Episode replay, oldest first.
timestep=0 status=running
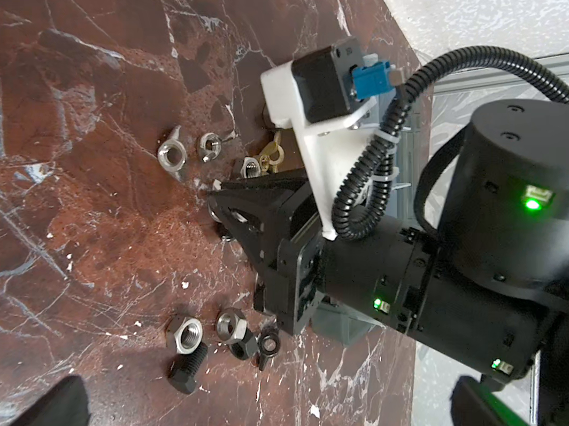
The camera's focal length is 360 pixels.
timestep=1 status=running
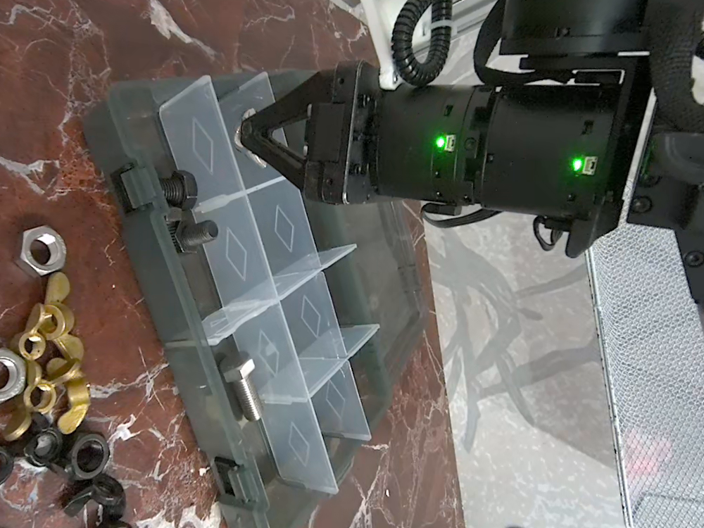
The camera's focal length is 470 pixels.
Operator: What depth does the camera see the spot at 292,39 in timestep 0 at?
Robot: ~36.6 cm
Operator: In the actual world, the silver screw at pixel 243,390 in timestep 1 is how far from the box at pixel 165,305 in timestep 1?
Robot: ~9.6 cm
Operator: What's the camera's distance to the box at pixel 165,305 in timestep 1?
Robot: ~28.2 cm
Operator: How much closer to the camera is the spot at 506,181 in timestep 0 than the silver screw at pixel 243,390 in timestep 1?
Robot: 21.1 cm
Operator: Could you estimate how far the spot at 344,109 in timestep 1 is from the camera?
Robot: ~24.2 cm
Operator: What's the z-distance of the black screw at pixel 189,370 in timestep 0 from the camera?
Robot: ~26.4 cm
